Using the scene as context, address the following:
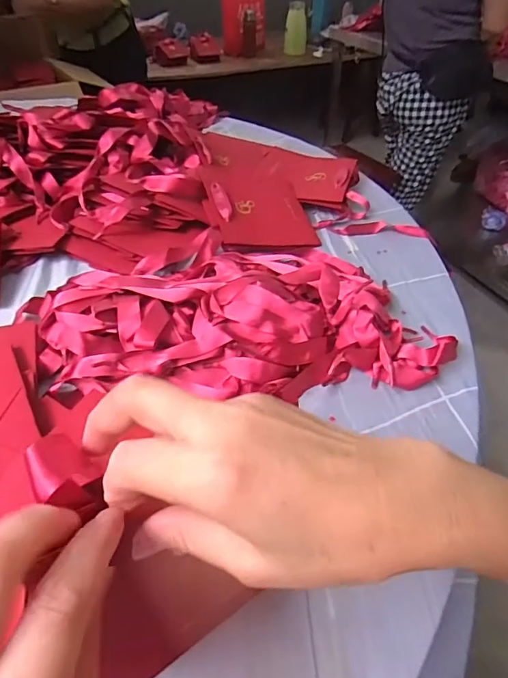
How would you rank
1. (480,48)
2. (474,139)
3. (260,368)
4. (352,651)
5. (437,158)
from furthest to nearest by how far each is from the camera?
(474,139)
(437,158)
(480,48)
(260,368)
(352,651)

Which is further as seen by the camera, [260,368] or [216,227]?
[216,227]

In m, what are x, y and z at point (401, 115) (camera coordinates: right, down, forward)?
(0.477, -0.722, 1.474)

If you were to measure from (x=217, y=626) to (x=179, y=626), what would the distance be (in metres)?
0.023

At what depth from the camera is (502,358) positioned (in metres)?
1.697

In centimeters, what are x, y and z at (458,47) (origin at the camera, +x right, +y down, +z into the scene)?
(56.9, -81.1, 126.7)

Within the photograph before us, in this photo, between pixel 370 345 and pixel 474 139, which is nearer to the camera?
pixel 370 345

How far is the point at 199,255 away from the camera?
1.726ft

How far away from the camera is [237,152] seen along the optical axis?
0.725 m

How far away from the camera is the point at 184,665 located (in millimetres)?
264

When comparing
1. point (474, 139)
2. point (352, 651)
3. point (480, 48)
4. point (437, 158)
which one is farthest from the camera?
point (474, 139)

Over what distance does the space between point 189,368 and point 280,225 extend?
0.270 m

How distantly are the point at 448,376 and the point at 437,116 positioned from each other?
1.285 meters

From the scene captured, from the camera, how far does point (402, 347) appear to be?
44.1 centimetres

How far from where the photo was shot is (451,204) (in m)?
2.403

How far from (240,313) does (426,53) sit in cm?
128.7

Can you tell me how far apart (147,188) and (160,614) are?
0.468 m

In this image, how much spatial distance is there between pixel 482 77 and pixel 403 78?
224 millimetres

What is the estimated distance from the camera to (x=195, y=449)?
0.156 meters

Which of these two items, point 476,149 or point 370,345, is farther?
point 476,149

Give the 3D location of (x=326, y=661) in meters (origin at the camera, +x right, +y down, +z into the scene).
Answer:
(0.042, 0.186, 0.263)

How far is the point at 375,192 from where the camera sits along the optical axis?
0.682 m

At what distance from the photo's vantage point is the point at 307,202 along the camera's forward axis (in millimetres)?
651
